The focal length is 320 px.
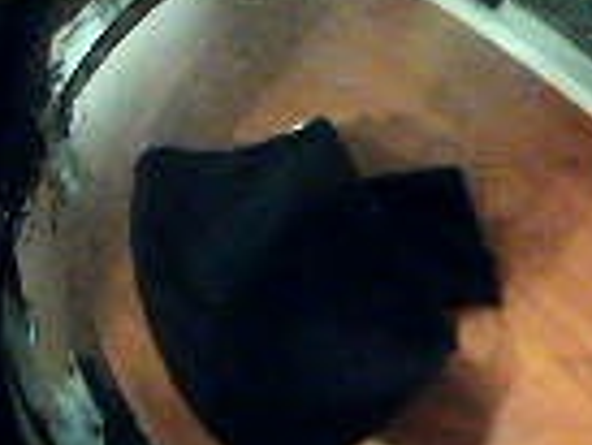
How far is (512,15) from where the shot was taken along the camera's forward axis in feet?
2.49

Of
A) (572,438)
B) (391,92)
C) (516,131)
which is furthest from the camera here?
(391,92)

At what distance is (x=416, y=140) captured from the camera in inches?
13.59

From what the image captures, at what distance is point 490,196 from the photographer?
29.1 cm

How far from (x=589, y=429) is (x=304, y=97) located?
0.47 meters

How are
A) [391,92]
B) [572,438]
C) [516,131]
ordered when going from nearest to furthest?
[572,438], [516,131], [391,92]

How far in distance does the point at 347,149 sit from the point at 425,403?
25.8 cm

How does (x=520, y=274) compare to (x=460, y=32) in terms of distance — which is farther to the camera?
(x=460, y=32)

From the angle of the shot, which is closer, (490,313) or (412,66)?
(490,313)

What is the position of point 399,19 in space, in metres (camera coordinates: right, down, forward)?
(0.102, -0.285, 0.443)

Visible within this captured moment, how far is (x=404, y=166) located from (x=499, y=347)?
0.20 m

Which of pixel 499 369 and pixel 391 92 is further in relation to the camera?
pixel 391 92

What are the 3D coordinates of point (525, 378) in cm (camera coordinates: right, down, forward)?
(17.0, 13.7, 21.6)

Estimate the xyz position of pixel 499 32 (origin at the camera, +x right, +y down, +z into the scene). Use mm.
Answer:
(448, -544, 740)

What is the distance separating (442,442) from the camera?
22.9cm

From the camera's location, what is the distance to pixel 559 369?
0.20 metres

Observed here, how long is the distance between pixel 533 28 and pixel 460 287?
0.90 m

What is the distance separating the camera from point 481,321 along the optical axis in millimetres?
250

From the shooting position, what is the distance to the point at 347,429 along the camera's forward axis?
241 millimetres

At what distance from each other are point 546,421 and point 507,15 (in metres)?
1.04

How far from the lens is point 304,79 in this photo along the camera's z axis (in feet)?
1.42

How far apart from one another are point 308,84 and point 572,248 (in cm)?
36.2

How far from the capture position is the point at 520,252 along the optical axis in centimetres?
25.8
